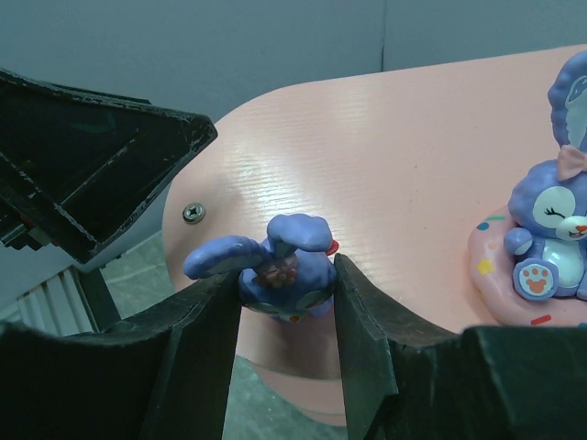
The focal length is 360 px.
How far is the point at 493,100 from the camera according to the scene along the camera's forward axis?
21.2cm

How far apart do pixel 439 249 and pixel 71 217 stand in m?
0.158

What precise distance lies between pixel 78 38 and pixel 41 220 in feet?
1.287

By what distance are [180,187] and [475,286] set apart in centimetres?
16.1

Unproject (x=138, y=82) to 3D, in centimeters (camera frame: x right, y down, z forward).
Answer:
(-22.1, -18.5, 48.6)

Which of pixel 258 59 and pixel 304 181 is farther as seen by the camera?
pixel 258 59

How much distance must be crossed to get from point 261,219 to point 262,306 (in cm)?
6.8

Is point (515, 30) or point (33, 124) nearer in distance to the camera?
point (33, 124)

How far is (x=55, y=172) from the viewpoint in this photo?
5.25 inches

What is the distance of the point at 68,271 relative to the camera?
24.04 inches

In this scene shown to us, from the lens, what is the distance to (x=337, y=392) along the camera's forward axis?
29.0 cm

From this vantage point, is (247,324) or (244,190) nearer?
(247,324)

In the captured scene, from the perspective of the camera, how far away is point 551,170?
0.133m

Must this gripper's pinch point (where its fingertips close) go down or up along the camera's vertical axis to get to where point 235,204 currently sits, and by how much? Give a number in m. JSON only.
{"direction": "up", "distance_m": 0.026}

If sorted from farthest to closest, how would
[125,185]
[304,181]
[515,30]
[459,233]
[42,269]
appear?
1. [42,269]
2. [515,30]
3. [304,181]
4. [459,233]
5. [125,185]

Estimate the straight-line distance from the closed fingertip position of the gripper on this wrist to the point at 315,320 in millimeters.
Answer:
33

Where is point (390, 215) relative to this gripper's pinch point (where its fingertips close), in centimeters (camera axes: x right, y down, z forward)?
(5.1, -2.0, 3.6)

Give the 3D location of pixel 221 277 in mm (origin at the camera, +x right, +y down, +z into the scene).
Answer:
(-25, 19, 114)

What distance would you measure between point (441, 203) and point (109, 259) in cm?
59.8

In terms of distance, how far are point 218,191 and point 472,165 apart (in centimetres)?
14.0

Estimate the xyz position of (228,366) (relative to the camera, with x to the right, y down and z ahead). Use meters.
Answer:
(-0.023, 0.047, 0.113)

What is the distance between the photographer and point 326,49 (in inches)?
25.78

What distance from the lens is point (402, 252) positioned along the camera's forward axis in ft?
0.574

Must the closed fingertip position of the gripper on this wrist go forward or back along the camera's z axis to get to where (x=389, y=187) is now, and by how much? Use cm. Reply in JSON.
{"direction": "forward", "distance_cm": 4.4}

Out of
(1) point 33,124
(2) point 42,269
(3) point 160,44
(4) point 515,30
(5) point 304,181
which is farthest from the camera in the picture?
(2) point 42,269

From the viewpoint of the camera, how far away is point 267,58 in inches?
23.21

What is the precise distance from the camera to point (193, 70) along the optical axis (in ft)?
1.722
